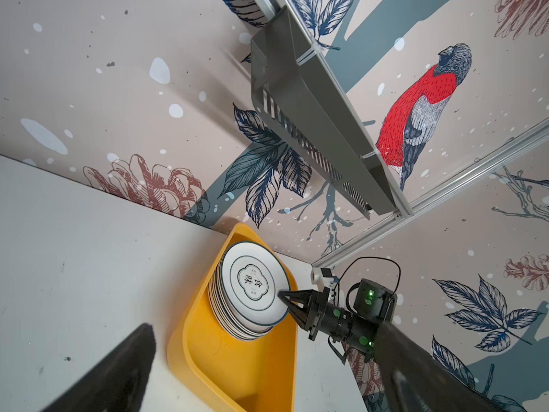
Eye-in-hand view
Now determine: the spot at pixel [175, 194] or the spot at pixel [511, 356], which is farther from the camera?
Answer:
Measured from the camera, the farther of the spot at pixel [175, 194] and the spot at pixel [511, 356] is the spot at pixel [511, 356].
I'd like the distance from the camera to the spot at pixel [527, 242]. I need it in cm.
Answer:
The range from the camera to the spot at pixel [527, 242] is 66.2 centimeters.
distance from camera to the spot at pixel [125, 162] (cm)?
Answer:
The spot at pixel [125, 162] sits 41.3 centimeters from the camera.
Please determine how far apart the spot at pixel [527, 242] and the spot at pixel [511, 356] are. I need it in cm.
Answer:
Between the spot at pixel [527, 242] and the spot at pixel [511, 356], the distance is 27.9 centimeters.
